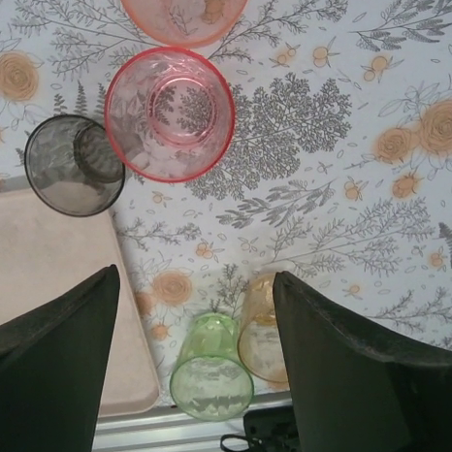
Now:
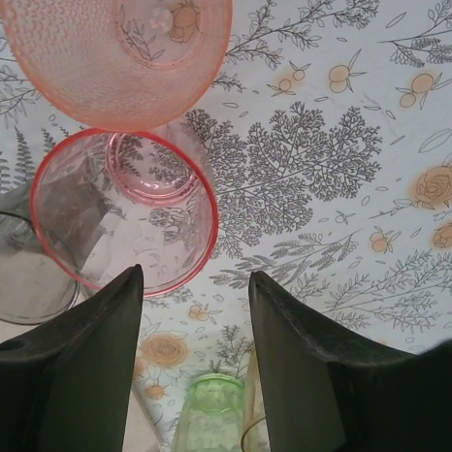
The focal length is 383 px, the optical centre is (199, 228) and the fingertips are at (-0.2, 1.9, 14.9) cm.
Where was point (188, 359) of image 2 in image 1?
[192, 297]
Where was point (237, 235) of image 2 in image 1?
[240, 179]
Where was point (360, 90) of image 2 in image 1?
[335, 66]
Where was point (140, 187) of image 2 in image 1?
[168, 134]
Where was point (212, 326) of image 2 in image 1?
[215, 264]
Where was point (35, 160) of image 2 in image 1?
[89, 108]
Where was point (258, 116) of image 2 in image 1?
[261, 82]
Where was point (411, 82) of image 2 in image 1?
[371, 62]
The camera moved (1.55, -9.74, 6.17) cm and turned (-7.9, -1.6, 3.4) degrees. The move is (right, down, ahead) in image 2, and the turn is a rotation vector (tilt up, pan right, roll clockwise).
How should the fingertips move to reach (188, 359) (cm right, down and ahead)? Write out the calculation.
Match in image 1: (192, 297)
Lens distortion: small
Without the rotation = (192, 297) rotated by (7.9, 1.6, -3.4) degrees = (205, 243)
Parallax in y = 243 − 359 = -116 px
Pixels from centre = 243 − 228 = 15 px
Depth = (focal length × move down − pixels from centre × move ahead) / parallax = (383 × (-9.74) − 15 × 6.17) / (-116) = (-3730.42 − 92.55) / (-116) = -3822.97 / (-116) = 33.0 cm
Right of the camera = (x − centre x) × depth / focal length = (188 − 199) × 33.0 / 383 = -0.9 cm
Down from the camera = (y − centre y) × depth / focal length = (359 − 228) × 33.0 / 383 = 11.3 cm
From the fingertips = (right, down, depth) − fingertips = (-0.9, 11.3, 33.0) − (-0.2, 1.9, 14.9) = (-0.7, 9.4, 18.1) cm
If I closed now, would that point be between the fingertips? no
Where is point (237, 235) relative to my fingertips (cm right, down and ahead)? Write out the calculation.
Match in image 1: (240, 179)
Lens distortion: small
Without the rotation = (240, 179) rotated by (7.9, 1.6, -3.4) degrees = (248, 121)
Parallax in y = 121 − 235 = -114 px
Pixels from centre = 121 − 228 = -107 px
Depth = (focal length × move down − pixels from centre × move ahead) / parallax = (383 × (-9.74) − (-107) × 6.17) / (-114) = (-3730.42 − (-660.19)) / (-114) = -3070.23 / (-114) = 26.9 cm
Right of the camera = (x − centre x) × depth / focal length = (237 − 199) × 26.9 / 383 = 2.7 cm
Down from the camera = (y − centre y) × depth / focal length = (235 − 228) × 26.9 / 383 = 0.5 cm
From the fingertips = (right, down, depth) − fingertips = (2.7, 0.5, 26.9) − (-0.2, 1.9, 14.9) = (2.9, -1.4, 12.0) cm
If I closed now, would that point be between the fingertips? no
